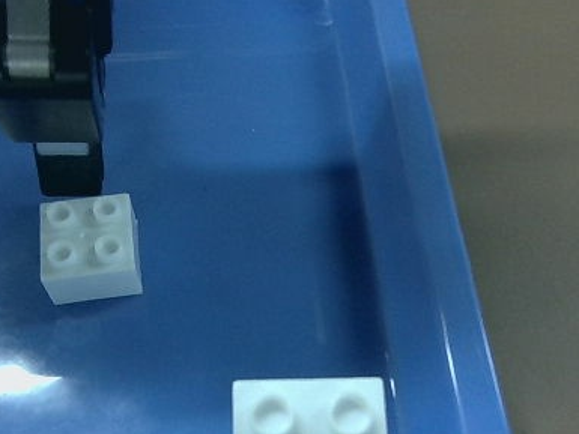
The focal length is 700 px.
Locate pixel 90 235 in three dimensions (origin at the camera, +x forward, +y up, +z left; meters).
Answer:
(0.240, -0.006, 0.069)

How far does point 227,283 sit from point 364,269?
5.1 cm

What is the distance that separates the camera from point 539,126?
30.4 cm

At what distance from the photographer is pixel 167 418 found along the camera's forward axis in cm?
22.8

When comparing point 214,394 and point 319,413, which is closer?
point 319,413

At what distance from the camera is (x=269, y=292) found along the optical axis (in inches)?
10.05

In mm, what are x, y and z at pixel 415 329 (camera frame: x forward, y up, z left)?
(236, -38, -42)

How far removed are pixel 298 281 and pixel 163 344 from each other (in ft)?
0.179

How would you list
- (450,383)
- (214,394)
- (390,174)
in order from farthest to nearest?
(390,174), (214,394), (450,383)

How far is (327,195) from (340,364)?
0.232 feet

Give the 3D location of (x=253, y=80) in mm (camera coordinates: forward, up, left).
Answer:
(311, 60, 16)

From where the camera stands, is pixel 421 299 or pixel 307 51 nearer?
pixel 421 299

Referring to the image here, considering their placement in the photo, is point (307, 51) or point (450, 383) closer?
point (450, 383)

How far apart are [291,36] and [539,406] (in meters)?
0.191

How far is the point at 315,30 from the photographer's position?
32.9 centimetres

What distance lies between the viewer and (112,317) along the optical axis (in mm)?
247

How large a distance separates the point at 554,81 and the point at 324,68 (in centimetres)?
10.1

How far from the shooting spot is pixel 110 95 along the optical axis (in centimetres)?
30.3

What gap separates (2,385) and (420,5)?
0.250 meters

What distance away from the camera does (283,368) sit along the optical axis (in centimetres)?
23.9

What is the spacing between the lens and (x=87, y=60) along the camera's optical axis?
0.158 m

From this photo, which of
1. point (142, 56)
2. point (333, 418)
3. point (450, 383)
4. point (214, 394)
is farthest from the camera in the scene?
point (142, 56)

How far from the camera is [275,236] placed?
0.268 meters
